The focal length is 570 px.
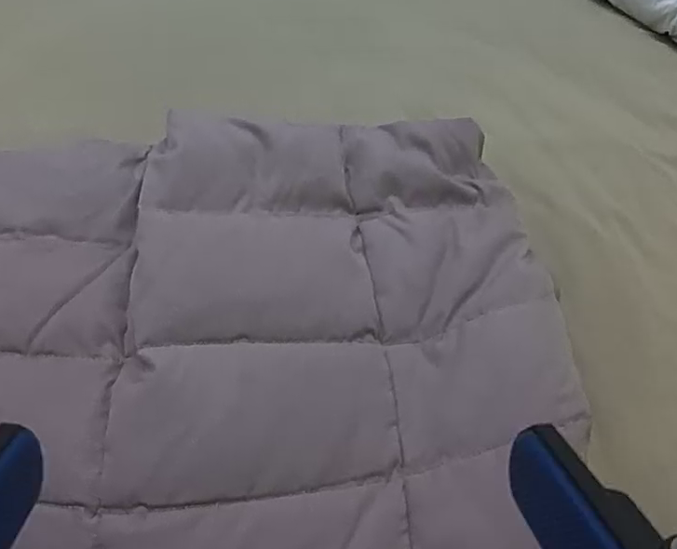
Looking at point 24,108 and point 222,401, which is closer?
point 222,401

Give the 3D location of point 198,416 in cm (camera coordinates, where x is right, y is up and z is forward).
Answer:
(-6.2, -6.4, 24.6)

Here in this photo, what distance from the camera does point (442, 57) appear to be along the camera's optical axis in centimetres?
58.8

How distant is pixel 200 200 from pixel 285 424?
0.422ft

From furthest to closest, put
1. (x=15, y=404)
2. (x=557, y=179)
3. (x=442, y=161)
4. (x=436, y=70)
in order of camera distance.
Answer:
(x=436, y=70) > (x=557, y=179) > (x=442, y=161) > (x=15, y=404)

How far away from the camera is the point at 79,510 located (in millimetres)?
216

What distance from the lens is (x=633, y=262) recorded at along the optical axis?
0.414 meters

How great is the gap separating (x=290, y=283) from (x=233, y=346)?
0.045m

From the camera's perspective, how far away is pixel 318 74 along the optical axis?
54.2cm

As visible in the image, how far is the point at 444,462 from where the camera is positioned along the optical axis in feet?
0.843

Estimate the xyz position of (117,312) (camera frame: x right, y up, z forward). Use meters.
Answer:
(-0.107, -0.019, 0.264)

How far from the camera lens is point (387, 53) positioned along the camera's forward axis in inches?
22.93

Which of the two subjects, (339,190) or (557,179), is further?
(557,179)

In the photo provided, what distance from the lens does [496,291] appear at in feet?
1.005

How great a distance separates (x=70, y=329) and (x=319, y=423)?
0.421 ft

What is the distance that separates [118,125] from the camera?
47.6cm

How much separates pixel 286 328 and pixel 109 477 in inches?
4.30

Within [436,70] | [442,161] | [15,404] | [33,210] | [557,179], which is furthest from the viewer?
[436,70]

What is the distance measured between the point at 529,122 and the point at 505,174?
3.76 inches

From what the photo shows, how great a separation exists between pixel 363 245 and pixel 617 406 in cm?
20.2

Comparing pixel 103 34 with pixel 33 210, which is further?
pixel 103 34

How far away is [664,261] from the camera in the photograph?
41.8 centimetres

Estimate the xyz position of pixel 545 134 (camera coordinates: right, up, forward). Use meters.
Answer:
(0.198, 0.130, 0.508)
